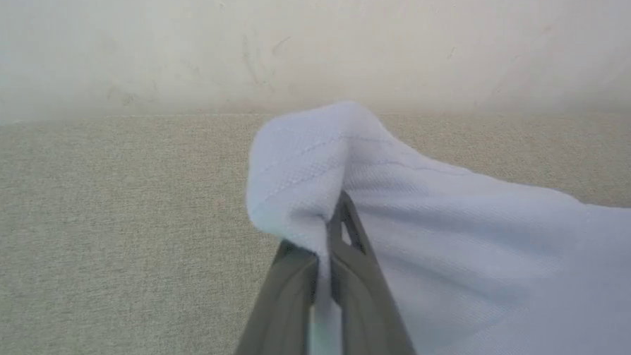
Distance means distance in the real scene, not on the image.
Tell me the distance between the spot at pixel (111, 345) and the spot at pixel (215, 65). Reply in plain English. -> It comes to 33.0 cm.
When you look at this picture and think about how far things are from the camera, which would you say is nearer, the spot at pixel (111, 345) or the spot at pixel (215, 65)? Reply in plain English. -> I'd say the spot at pixel (111, 345).
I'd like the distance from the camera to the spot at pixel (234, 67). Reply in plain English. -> 44.5 cm.
